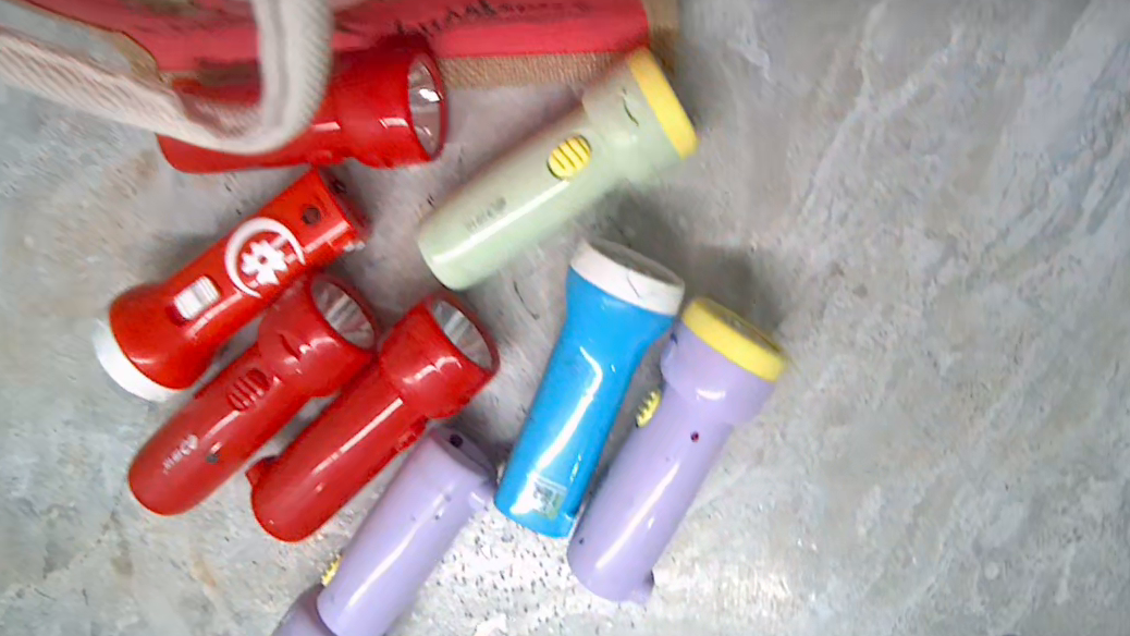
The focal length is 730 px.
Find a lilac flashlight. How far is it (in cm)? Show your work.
Location: (719, 362)
Edge pixels: (586, 586), (745, 321)
Size in the image = sqrt((745 - 586)^2 + (586 - 321)^2) = 309 px
Actual size ≈ 12.3 cm
Distance from the camera = focal length * actual size / size in the image = 730 * 12.3 / 309 = 29.1 cm
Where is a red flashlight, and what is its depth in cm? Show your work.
Location: (435, 362)
Edge pixels: (264, 527), (475, 321)
Size in the image = sqrt((475 - 264)^2 + (527 - 321)^2) = 295 px
Actual size ≈ 12.4 cm
Distance from the camera = focal length * actual size / size in the image = 730 * 12.4 / 295 = 30.7 cm
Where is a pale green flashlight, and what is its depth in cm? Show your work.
Location: (624, 134)
Edge pixels: (429, 265), (675, 94)
Size in the image = sqrt((675 - 429)^2 + (265 - 94)^2) = 300 px
Actual size ≈ 11.9 cm
Distance from the camera = focal length * actual size / size in the image = 730 * 11.9 / 300 = 29.0 cm
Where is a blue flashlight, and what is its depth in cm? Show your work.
Location: (624, 293)
Edge pixels: (522, 524), (637, 255)
Size in the image = sqrt((637 - 522)^2 + (524 - 255)^2) = 293 px
Actual size ≈ 11.7 cm
Distance from the camera = focal length * actual size / size in the image = 730 * 11.7 / 293 = 29.2 cm
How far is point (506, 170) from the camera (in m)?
0.300
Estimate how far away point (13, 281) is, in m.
0.356
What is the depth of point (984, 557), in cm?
31.8
